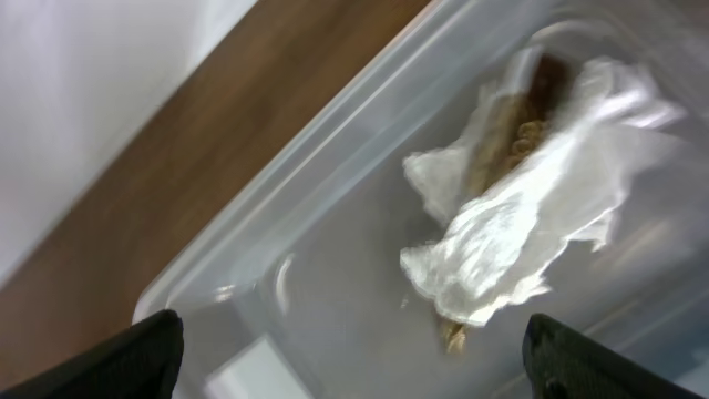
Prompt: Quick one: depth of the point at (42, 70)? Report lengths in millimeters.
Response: 215

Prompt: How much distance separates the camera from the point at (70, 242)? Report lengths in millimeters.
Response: 328

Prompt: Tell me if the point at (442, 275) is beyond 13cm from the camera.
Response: yes

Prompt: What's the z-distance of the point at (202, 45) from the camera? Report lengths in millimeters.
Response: 278

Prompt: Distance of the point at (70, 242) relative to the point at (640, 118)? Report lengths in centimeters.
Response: 44.2

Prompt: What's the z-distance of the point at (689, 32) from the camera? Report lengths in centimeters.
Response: 18.5

